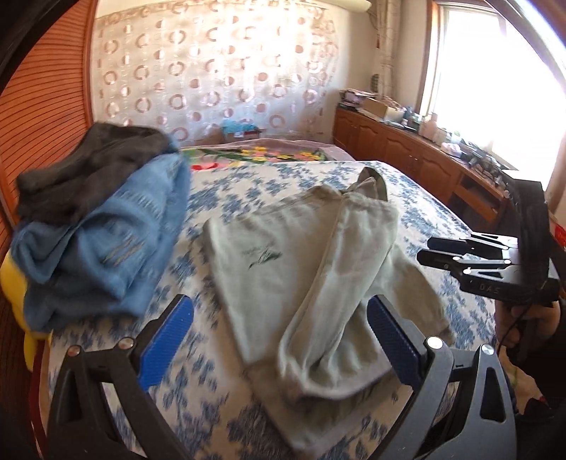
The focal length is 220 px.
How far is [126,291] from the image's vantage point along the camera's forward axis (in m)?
0.141

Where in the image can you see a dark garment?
[92, 166]

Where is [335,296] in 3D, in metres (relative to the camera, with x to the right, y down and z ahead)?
(0.046, 0.053, 0.178)

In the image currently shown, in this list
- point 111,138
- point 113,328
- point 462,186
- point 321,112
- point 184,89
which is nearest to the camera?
point 113,328

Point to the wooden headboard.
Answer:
[46,99]

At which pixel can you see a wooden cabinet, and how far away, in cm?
(417, 159), 128.7 cm

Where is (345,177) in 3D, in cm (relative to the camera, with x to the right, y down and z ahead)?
(12.9, -11.7, 41.9)

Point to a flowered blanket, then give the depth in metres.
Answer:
(255, 156), 1.195 metres

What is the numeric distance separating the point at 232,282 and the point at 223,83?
1.990 m

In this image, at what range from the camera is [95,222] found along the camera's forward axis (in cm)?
12.5

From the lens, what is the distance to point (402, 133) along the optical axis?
1.344m

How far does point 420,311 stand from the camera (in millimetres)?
180

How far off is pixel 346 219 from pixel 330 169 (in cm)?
23.1

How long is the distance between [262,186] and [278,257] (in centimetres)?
16.3

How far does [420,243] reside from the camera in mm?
281

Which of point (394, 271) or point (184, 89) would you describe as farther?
point (184, 89)

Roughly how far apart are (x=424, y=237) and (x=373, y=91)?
2.348m

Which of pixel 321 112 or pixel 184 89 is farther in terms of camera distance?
pixel 321 112

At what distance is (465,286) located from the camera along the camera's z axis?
142 millimetres

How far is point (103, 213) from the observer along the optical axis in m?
0.128

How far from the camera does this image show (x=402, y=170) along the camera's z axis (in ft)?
4.741
